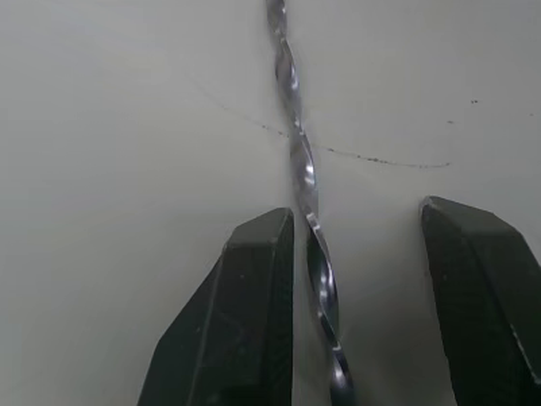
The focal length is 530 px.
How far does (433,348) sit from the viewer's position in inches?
3.75

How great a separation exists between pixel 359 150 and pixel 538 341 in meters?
0.06

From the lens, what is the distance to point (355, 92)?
11.5 cm

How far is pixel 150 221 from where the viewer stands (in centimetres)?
11.4

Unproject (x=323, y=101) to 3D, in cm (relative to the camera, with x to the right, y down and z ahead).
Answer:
(1.2, -2.2, 11.6)

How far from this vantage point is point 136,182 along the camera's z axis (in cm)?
11.8

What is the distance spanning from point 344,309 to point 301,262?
0.01 metres

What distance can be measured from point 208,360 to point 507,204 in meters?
0.07

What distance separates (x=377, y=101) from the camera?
0.11 meters

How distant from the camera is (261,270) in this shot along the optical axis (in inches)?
2.88

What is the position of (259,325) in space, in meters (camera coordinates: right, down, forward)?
(-0.001, 0.015, 0.066)

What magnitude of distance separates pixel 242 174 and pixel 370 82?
35 mm

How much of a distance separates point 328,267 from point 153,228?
0.04 metres

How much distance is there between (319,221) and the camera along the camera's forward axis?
108mm

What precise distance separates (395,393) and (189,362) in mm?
45

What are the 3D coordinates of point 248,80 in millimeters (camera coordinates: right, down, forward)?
(-5, -28, 120)

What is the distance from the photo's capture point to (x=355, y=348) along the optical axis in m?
0.10

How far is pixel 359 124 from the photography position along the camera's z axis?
11.3 centimetres

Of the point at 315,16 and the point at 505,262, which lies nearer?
the point at 505,262

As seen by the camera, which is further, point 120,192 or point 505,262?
point 120,192
